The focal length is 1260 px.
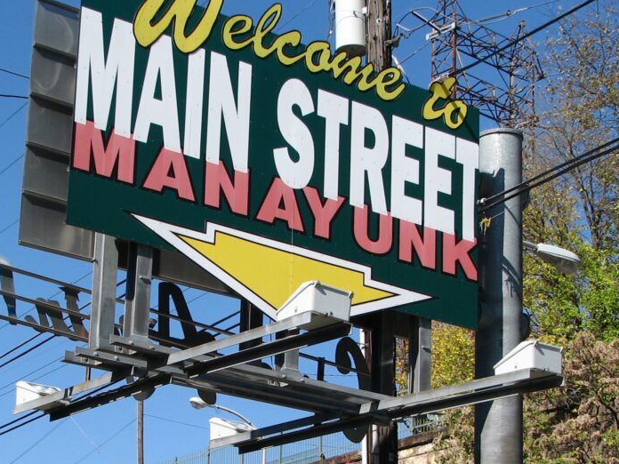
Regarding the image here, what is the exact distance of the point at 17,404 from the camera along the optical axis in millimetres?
12764

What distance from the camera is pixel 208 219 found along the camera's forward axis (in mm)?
12404

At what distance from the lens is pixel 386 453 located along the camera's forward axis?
13.6 metres

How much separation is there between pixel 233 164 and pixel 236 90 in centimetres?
81

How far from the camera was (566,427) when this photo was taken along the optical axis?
66.3 feet

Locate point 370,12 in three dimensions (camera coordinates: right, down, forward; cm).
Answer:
(73, -263, 1513)

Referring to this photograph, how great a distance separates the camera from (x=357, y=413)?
12990mm

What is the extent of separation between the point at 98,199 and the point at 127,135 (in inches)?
29.2

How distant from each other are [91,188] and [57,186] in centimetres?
51

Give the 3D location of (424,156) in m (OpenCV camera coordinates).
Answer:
(1.31, -0.87, 14.38)

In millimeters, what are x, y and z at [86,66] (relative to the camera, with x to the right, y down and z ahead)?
(-2137, -1592, 11962)

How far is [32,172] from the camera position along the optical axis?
11.9 meters

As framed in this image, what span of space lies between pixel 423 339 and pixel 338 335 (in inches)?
129

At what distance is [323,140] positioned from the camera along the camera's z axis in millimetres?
13518

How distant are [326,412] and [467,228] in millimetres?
2851

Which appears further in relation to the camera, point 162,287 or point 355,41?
point 355,41

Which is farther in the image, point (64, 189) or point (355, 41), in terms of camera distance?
point (355, 41)

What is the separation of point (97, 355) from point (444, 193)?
189 inches

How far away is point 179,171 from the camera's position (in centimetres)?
1233

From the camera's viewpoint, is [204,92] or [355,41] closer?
[204,92]

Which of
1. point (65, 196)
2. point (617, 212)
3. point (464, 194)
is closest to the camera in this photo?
point (65, 196)

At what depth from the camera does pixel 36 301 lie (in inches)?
474

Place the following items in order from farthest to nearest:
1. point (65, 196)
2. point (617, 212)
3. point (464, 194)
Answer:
point (617, 212) > point (464, 194) > point (65, 196)
